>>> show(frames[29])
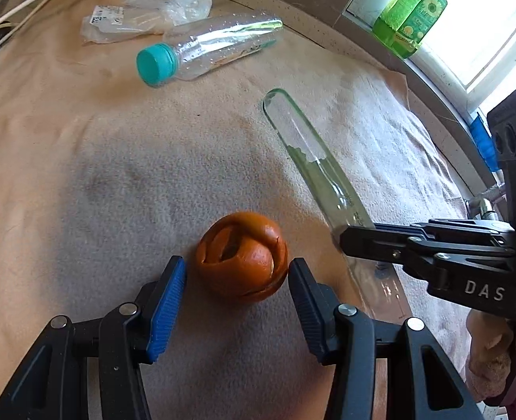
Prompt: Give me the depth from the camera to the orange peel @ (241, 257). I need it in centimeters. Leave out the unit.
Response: 10.3

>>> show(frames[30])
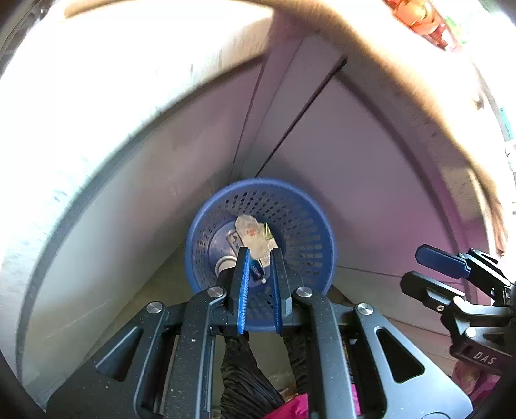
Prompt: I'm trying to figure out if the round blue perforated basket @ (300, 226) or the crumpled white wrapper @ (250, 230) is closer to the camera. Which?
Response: round blue perforated basket

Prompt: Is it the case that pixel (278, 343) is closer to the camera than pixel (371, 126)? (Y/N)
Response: N

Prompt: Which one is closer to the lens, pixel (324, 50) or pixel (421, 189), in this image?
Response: pixel (324, 50)

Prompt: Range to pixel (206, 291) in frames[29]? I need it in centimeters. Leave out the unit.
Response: 12.3

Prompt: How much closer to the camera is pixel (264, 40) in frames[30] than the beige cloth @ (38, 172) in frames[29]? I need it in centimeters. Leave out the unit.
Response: 2.3

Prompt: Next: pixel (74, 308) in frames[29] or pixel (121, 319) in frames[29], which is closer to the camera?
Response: pixel (121, 319) in frames[29]

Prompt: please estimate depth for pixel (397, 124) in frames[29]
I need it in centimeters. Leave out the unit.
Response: 29.2

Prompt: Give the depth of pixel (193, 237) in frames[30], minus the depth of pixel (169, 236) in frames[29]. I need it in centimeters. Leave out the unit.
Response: 15.2

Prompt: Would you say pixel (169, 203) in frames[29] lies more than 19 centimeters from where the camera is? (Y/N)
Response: N

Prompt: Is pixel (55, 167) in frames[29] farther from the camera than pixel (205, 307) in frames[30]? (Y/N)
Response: Y

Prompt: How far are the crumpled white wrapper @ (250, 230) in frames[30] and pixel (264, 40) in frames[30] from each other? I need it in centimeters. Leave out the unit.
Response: 44.4

